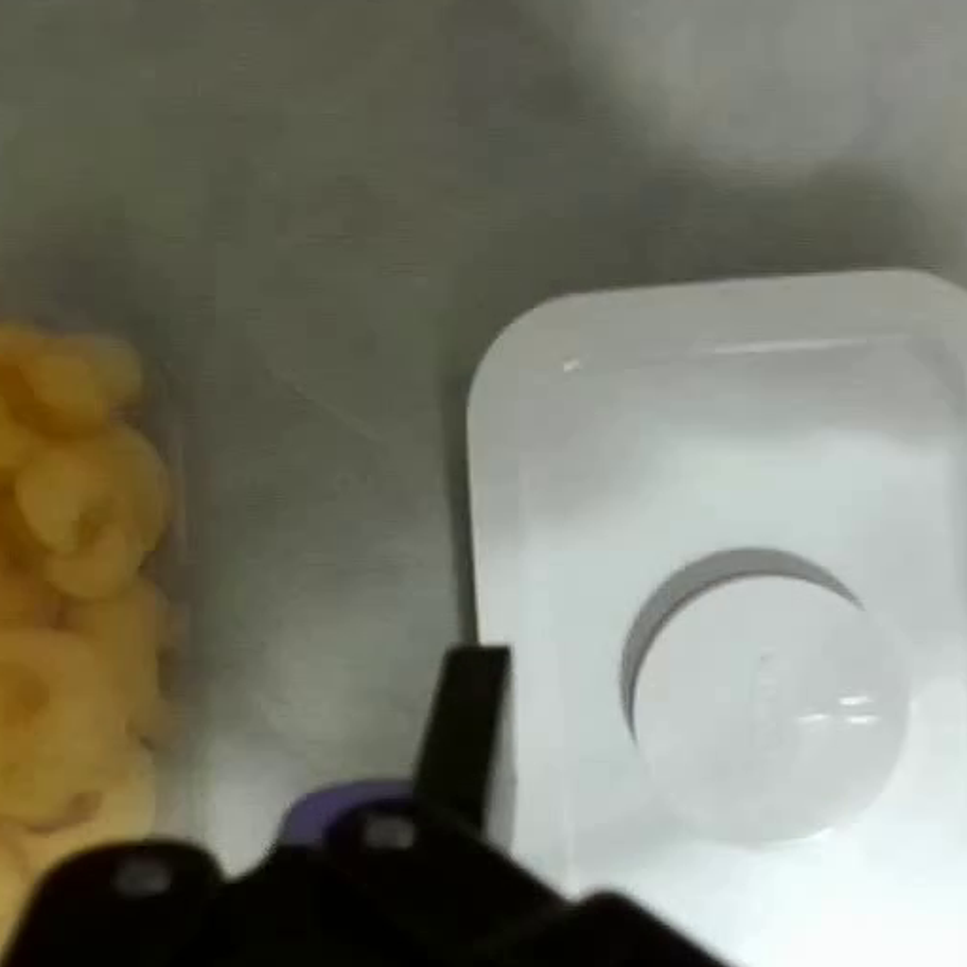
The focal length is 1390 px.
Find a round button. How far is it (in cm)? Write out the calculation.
Position in the image: (769, 689)
Opposite edges: (647, 768), (889, 647)
Size in the image = √((889 - 647)² + (768 - 647)²) = 271 px
Actual size ≈ 5.8 cm
Depth = focal length × actual size / size in the image = 1390 × 5.8 / 271 = 29.7 cm
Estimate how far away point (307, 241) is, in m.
0.295
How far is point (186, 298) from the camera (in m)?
0.295
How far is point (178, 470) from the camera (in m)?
0.295
